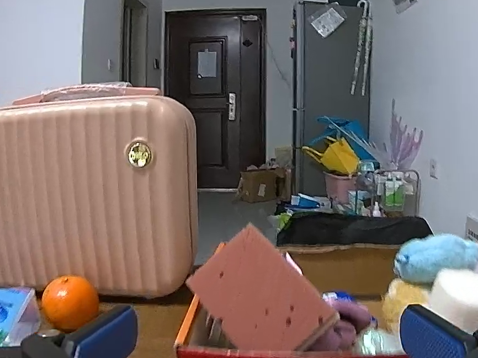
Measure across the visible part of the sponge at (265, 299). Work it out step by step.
Actual size ≈ 7.2 cm
Edge pixels: (224, 337), (298, 270)
Size in pixels = sqrt((298 - 224)^2 + (337 - 270)^2) = 100 px
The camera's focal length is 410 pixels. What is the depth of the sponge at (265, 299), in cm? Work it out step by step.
Distance = focal length * actual size / size in pixels = 410 * 7.2 / 100 = 29.5 cm
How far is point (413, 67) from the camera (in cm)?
205.1
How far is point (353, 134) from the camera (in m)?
2.555
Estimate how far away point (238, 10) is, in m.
4.396
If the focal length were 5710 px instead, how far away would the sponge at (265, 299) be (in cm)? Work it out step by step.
Distance = focal length * actual size / size in pixels = 5710 * 7.2 / 100 = 411.1 cm
